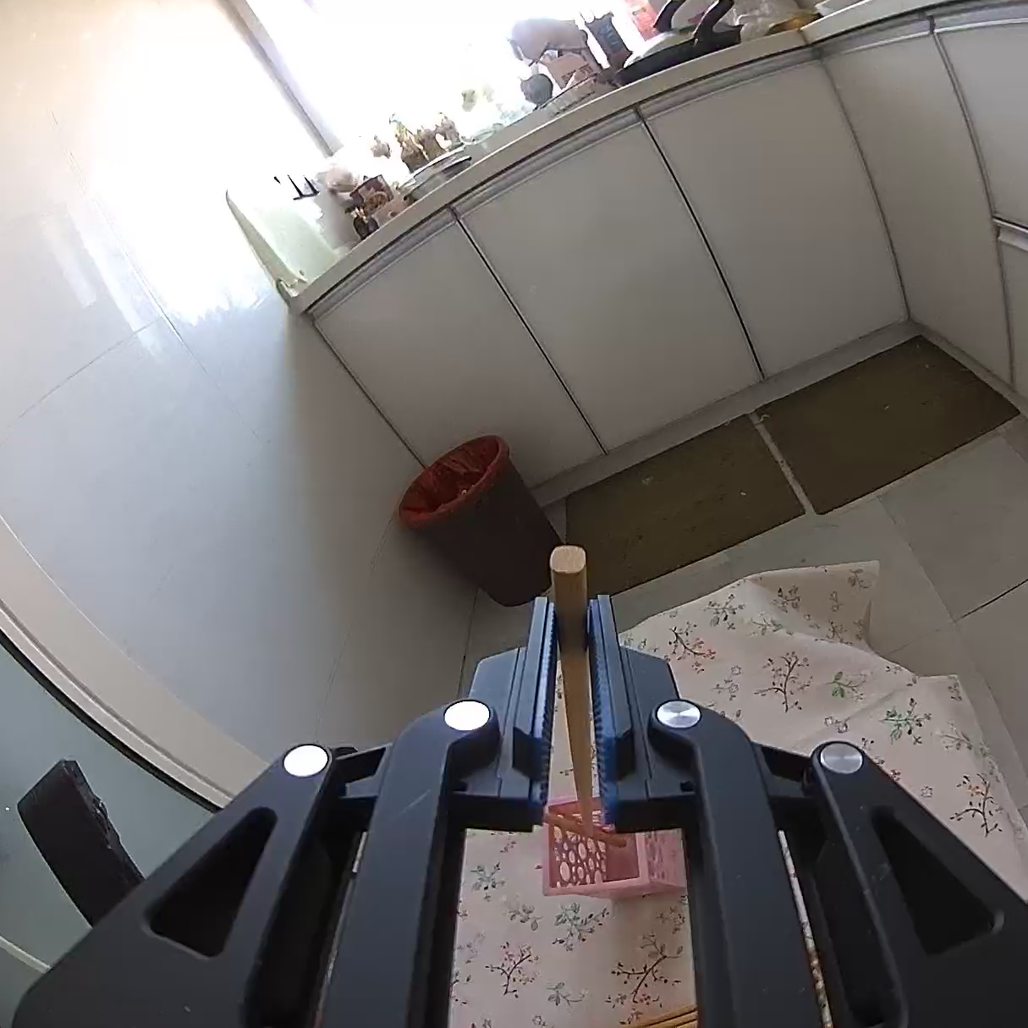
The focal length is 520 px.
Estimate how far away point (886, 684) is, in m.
0.356
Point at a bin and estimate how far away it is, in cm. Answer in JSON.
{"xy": [476, 510], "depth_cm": 94.8}
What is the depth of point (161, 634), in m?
0.474
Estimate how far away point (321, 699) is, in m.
0.677
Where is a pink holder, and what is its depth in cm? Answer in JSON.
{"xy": [650, 861], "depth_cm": 28.3}
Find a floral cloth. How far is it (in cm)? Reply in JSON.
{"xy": [772, 651], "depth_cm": 43.2}
